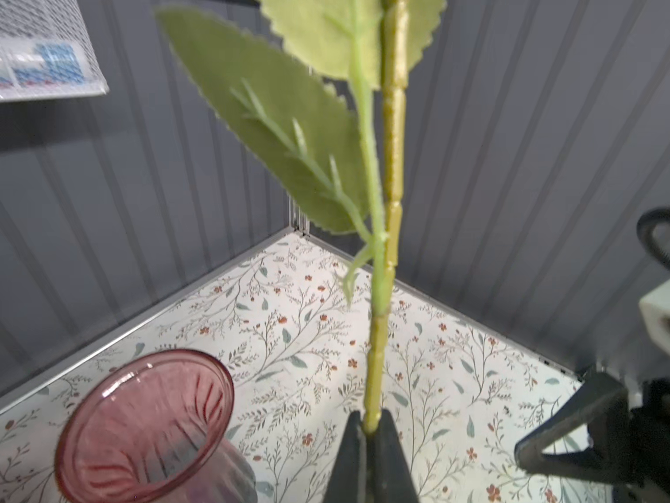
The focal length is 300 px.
the depth at the point at 25,484, in inches?
~14.3 inches.
How far away does the point at 389,429 sit from the point where this was shot, in inches?
~3.2 inches.
how much deeper in the frame is the point at 519,212 than the point at 628,196
Report lengths in inches.
~4.0 inches.
